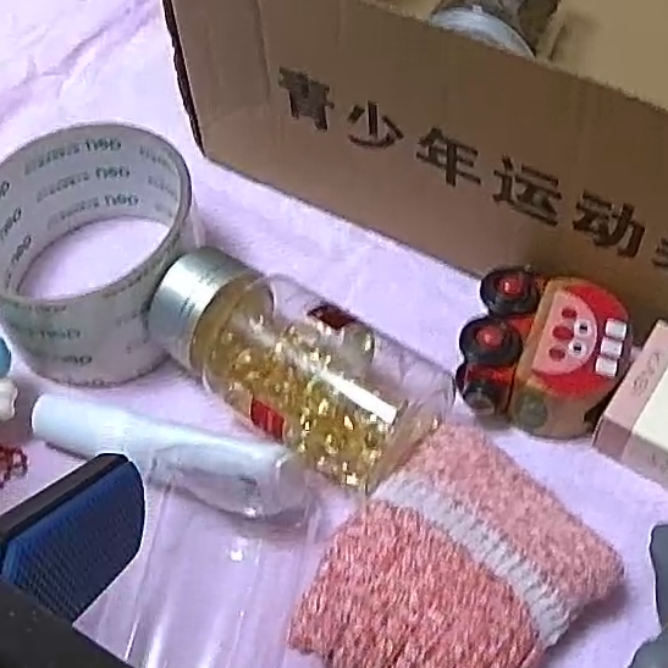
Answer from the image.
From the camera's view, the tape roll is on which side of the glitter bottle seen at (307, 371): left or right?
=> left
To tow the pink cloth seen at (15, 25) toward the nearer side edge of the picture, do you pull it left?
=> yes
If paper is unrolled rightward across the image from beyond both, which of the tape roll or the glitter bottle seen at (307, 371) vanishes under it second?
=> the glitter bottle
